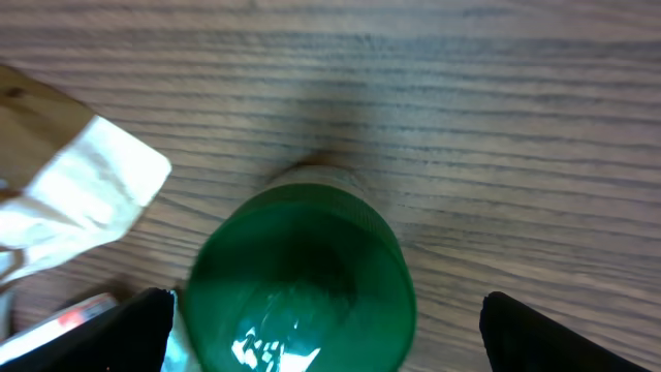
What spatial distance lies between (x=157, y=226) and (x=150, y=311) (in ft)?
0.347

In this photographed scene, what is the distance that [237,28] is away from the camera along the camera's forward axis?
162 mm

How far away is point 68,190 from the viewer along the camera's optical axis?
6.18 inches

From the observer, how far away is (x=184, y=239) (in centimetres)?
18.0

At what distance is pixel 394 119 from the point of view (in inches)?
6.51

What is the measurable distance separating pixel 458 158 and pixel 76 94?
197 millimetres

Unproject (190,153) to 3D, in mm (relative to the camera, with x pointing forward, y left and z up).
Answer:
(172, 71, 16)

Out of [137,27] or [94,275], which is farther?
[94,275]

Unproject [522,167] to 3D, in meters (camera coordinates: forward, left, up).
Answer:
(0.166, -0.097, 0.008)

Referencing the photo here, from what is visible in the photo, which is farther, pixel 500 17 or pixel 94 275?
pixel 94 275

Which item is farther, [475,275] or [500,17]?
[475,275]

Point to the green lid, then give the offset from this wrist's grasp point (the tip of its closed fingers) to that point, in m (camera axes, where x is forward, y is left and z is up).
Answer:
(305, 273), offset (-0.007, 0.006, 0.012)

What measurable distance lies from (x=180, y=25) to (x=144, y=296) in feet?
0.439

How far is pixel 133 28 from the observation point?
0.537 ft

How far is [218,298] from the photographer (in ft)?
0.295

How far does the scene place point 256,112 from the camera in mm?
168

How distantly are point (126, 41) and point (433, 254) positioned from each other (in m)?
0.189

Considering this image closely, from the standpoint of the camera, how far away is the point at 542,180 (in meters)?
0.167
